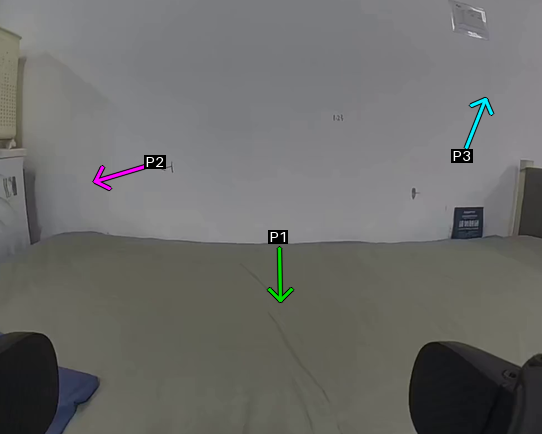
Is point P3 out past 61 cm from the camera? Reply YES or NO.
YES
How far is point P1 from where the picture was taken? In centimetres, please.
around 69.5 cm
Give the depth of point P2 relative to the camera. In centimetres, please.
around 114.9 cm
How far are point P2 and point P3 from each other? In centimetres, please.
around 173.5 cm
